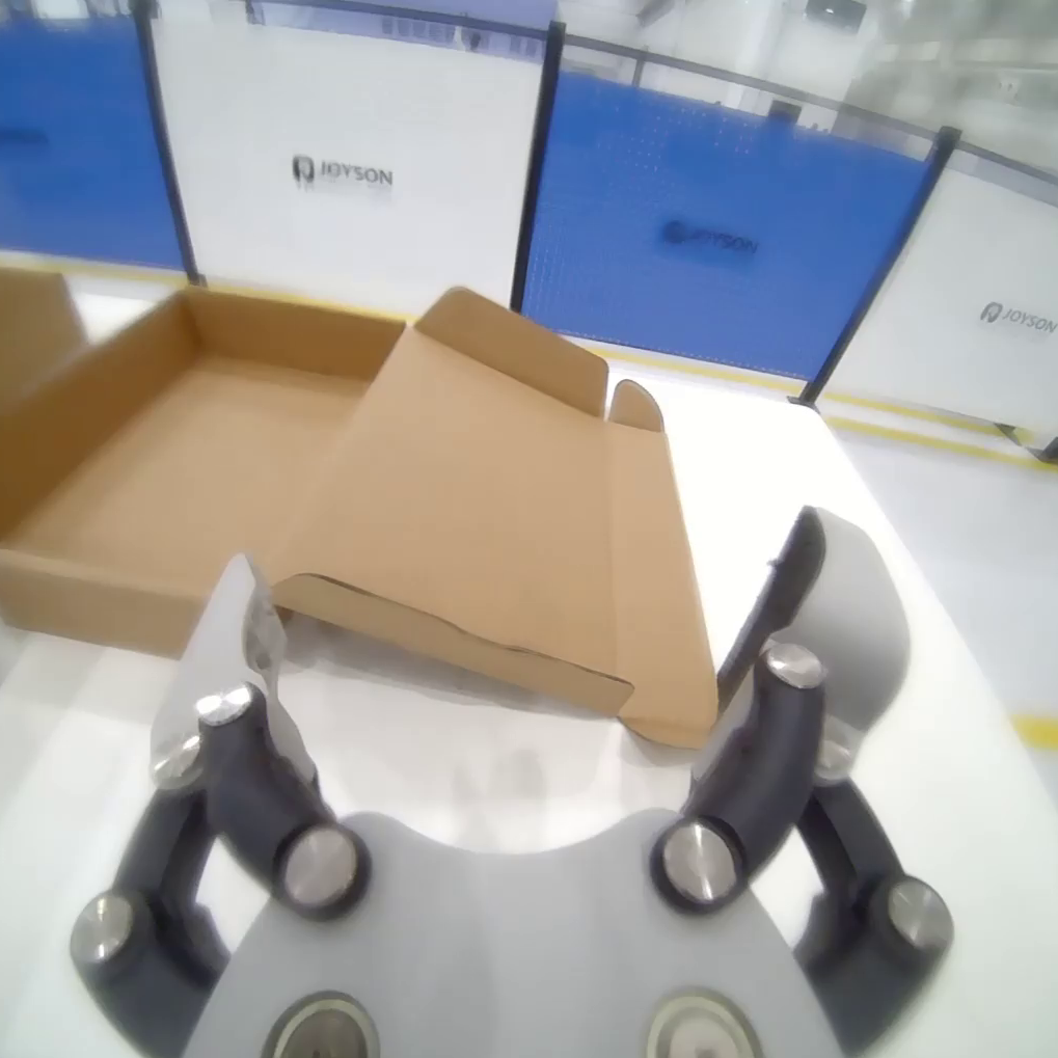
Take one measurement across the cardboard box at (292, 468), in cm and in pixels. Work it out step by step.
Actual size ~ 48.6 cm
Edges: (1, 417), (685, 537)
Size in pixels = sqrt((685 - 1)**2 + (537 - 417)**2) = 694 px
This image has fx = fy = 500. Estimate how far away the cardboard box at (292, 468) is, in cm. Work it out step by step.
Depth = focal length * actual size / size in pixels = 500 * 48.6 / 694 = 35.0 cm
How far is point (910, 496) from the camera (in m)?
2.11
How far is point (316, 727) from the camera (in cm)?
26.2
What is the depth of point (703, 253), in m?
2.06
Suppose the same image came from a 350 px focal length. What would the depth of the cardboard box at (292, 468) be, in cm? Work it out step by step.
Depth = focal length * actual size / size in pixels = 350 * 48.6 / 694 = 24.5 cm
